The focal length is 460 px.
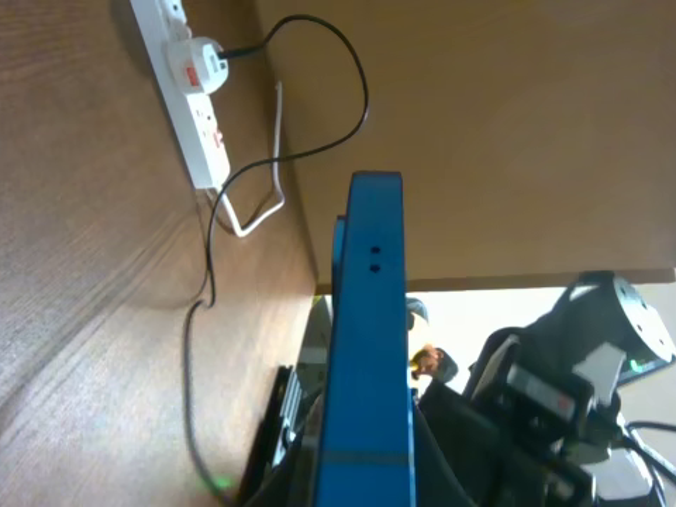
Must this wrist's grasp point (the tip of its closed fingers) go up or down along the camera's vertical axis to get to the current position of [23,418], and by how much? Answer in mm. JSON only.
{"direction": "down", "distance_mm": 65}

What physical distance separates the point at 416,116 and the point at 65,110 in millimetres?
600

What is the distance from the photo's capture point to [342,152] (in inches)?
34.80

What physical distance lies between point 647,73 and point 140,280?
82.0cm

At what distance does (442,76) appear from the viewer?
2.551 feet

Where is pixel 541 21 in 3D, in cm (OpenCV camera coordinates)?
(32.9, -37.5, 71.1)

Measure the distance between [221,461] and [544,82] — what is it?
749mm

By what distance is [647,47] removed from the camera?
699 millimetres

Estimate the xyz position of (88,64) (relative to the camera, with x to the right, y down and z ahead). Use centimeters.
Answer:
(-19.5, -14.8, 37.3)

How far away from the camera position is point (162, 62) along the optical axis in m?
0.457

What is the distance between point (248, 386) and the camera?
615 mm

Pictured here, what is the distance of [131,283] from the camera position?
0.400 metres

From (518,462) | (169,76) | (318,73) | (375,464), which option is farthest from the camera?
(318,73)

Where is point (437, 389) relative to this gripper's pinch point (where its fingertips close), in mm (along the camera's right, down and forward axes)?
(49, 42, 157)

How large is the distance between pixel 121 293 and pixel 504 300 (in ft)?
8.371

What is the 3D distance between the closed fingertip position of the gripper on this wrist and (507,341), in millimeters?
240

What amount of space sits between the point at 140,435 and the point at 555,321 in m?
0.338

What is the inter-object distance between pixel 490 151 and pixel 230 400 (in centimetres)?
61.1

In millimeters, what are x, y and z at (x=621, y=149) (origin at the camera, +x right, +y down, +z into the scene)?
(514, -188, 783)

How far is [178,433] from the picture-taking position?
17.49 inches

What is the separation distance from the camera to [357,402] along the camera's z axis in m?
0.078

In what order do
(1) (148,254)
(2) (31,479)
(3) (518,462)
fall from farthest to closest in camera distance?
1. (1) (148,254)
2. (2) (31,479)
3. (3) (518,462)

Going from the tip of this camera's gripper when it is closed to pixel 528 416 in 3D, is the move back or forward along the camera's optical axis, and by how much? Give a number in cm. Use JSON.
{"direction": "forward", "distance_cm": 11.0}

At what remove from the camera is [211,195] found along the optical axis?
1.836 feet

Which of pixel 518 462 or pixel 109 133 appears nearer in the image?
pixel 518 462

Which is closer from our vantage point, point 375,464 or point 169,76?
point 375,464

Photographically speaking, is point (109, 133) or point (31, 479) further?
point (109, 133)
